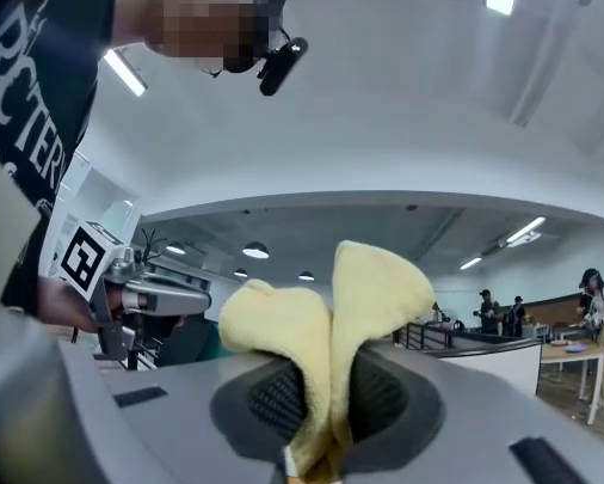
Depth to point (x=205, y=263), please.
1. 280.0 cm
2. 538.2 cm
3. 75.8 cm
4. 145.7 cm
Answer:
2. 538.2 cm
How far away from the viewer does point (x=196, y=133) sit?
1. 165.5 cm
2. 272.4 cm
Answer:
2. 272.4 cm
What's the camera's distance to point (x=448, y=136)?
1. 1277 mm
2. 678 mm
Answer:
1. 1277 mm
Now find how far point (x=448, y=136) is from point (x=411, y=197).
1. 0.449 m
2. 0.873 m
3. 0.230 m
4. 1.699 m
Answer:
2. 0.873 m
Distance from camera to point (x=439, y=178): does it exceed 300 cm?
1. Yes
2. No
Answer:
2. No
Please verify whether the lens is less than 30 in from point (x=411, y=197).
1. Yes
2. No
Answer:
2. No
